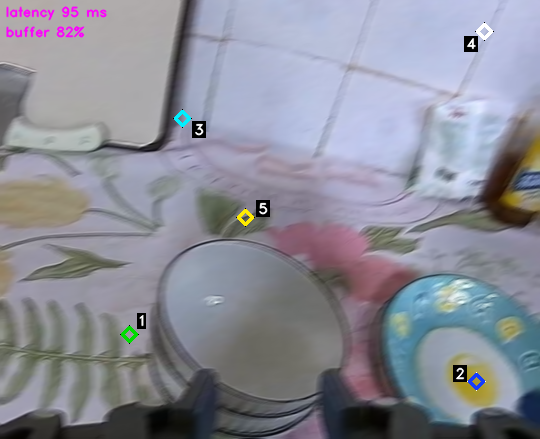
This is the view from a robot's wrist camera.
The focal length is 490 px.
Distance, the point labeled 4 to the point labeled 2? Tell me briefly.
About 41.2cm, straight-line.

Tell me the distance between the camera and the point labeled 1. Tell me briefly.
Estimated at 36.6cm.

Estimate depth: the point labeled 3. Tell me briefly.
About 59.9cm from the camera.

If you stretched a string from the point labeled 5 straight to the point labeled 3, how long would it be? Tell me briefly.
Around 17.4cm, point to point.

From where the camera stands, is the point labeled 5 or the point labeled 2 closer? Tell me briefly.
The point labeled 2, I think.

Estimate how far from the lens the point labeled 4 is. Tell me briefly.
Estimated at 53.7cm.

